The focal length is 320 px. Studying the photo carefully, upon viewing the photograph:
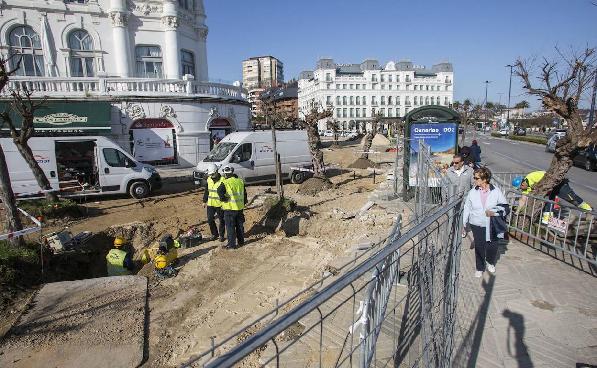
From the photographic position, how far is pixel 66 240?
7.48 m

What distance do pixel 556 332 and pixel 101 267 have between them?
921 cm

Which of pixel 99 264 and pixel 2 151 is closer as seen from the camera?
pixel 2 151

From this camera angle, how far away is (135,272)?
7.41 m

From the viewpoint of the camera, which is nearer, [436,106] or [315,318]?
[315,318]

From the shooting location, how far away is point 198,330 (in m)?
4.45

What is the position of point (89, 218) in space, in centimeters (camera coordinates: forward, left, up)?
(1001, 646, -107)

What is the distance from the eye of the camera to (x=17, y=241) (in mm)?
6629

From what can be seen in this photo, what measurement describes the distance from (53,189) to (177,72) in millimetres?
13683

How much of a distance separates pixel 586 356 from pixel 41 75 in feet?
84.1

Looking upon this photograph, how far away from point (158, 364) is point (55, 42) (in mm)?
22709

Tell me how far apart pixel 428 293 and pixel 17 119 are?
20.8 m

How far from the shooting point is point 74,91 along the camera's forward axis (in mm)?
18297

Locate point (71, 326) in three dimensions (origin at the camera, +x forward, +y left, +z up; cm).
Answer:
(457, 320, -201)

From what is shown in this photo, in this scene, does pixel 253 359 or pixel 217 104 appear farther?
pixel 217 104

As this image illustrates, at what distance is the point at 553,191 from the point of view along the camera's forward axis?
23.3 feet

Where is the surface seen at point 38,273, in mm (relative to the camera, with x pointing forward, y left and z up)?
(6523, 5233, -1796)

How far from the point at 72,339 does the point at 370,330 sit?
4.32m

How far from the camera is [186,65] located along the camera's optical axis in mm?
23203

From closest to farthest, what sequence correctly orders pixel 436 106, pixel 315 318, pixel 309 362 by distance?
pixel 309 362 → pixel 315 318 → pixel 436 106

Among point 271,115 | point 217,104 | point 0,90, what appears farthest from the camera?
point 217,104

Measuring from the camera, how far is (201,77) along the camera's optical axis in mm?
24031

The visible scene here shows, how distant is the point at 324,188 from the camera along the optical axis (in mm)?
12156
